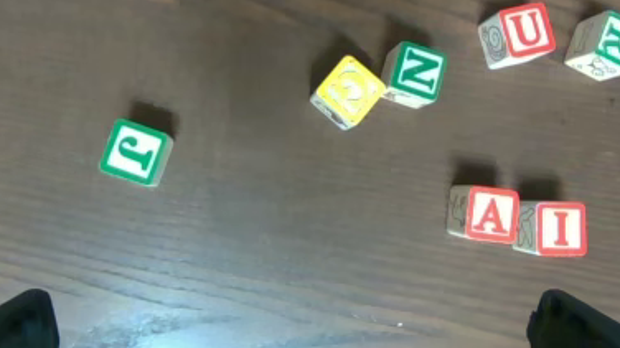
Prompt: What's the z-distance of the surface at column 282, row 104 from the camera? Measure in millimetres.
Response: 328 mm

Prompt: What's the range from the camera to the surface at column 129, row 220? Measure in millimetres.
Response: 315 mm

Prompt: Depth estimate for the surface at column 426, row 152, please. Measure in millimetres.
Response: 339 mm

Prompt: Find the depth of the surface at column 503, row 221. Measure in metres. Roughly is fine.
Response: 0.31 m

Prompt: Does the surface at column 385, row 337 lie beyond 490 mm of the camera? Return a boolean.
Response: False

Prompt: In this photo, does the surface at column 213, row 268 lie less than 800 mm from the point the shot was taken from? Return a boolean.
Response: True

